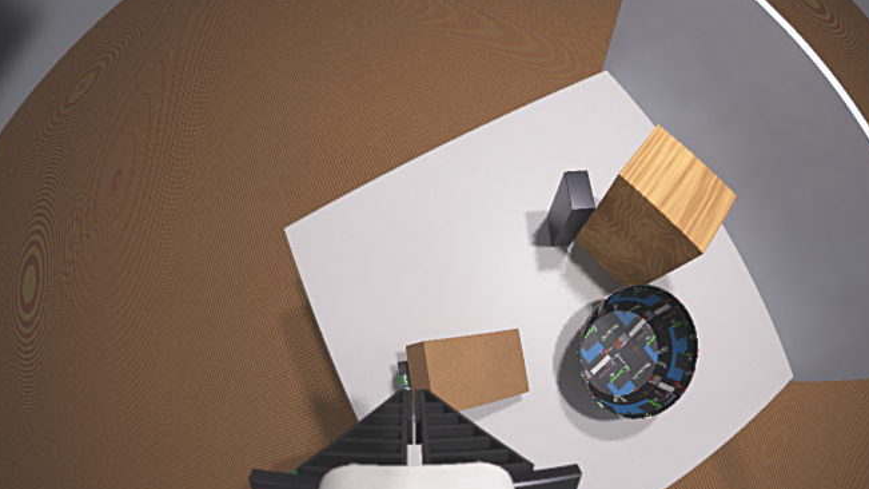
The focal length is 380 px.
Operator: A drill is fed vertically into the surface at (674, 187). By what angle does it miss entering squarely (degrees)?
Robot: roughly 0°
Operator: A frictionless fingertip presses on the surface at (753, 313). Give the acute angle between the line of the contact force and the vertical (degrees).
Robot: roughly 0°
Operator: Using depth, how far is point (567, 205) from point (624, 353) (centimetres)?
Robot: roughly 26 cm
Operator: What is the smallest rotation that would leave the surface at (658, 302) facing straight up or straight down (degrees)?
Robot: roughly 77°
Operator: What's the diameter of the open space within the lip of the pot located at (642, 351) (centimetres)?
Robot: roughly 18 cm
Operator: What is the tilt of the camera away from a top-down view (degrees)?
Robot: roughly 18°
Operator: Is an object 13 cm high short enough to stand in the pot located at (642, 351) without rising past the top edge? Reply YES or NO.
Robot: NO
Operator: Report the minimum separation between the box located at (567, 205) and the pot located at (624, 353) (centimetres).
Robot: roughly 10 cm
